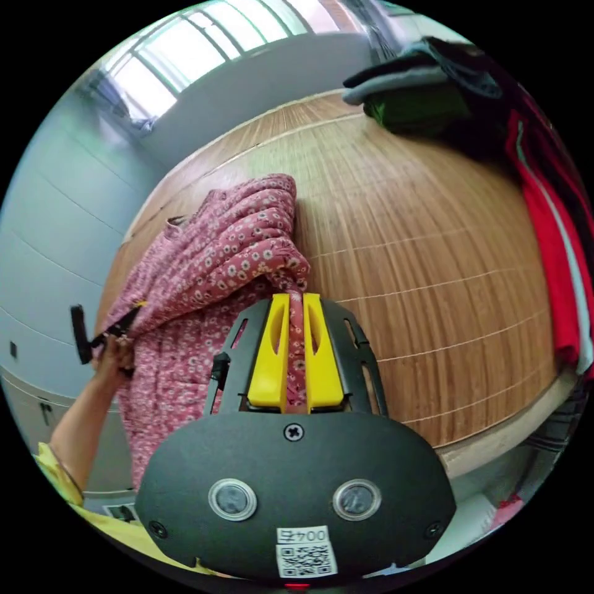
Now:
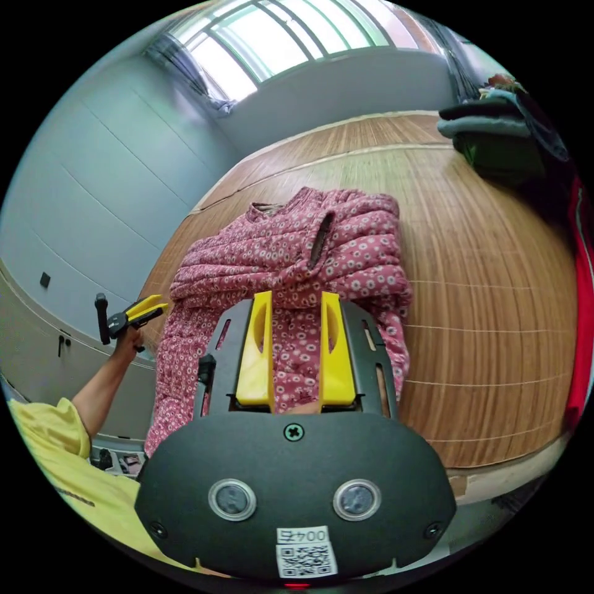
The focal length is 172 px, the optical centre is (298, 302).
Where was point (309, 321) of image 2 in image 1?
[215, 326]
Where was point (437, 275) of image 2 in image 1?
[343, 242]
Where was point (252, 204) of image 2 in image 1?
[167, 220]
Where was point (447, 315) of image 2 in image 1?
[360, 283]
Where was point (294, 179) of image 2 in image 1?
[208, 184]
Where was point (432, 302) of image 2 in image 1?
[340, 272]
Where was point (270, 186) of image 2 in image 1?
[187, 197]
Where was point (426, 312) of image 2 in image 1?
[334, 286]
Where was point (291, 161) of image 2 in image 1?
[207, 166]
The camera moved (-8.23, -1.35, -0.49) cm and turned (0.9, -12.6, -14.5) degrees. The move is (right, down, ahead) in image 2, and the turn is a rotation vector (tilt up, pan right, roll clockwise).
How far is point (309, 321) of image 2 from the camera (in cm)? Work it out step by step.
Match in image 1: (215, 326)
Lens distortion: too large to triangulate
Depth by eye ≈ 23.9 cm
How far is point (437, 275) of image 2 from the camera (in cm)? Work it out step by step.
Match in image 1: (343, 242)
Lens distortion: too large to triangulate
Depth by eye ≈ 20.9 cm
